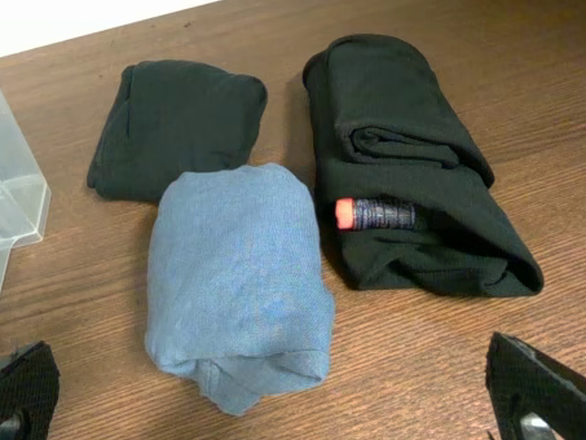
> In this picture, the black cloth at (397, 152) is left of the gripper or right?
right
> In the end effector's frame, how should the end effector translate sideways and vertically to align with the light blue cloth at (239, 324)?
0.7 centimetres to the left / 4.9 centimetres down
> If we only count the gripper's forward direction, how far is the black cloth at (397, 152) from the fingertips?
about 17.7 centimetres
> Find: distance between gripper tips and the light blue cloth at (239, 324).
about 8.9 centimetres
